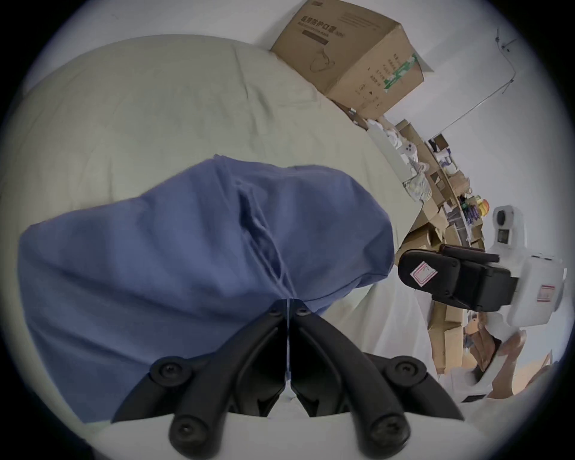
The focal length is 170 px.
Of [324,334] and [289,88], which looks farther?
[289,88]

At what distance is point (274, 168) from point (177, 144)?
122 mm

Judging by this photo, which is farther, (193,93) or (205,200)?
(193,93)

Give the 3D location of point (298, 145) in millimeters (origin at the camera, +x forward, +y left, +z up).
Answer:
(266, -19, 146)

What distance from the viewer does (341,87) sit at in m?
0.52

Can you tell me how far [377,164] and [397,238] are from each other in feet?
0.90

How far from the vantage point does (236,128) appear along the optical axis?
0.21 m

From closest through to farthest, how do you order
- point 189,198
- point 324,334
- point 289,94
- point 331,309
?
1. point 324,334
2. point 189,198
3. point 331,309
4. point 289,94

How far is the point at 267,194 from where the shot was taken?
175 millimetres

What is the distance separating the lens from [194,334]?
112 mm

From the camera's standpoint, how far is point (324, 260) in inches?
6.98

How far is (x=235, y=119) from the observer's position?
21.3 centimetres

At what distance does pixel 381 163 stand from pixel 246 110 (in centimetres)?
49.4

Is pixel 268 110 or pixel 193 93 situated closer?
pixel 193 93

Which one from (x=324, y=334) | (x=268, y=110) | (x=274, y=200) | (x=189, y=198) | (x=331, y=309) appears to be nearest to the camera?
(x=324, y=334)

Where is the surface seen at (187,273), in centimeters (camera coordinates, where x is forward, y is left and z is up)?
(12.3, 8.3, -3.6)

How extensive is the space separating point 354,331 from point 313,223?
6.82 inches

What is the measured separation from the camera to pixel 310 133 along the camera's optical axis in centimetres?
30.9

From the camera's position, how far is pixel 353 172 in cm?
34.2

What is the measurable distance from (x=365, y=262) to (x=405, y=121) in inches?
115.88

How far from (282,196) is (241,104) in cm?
20.4

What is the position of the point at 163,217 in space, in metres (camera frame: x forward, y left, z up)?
(0.124, 0.109, 0.011)

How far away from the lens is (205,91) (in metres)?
0.20
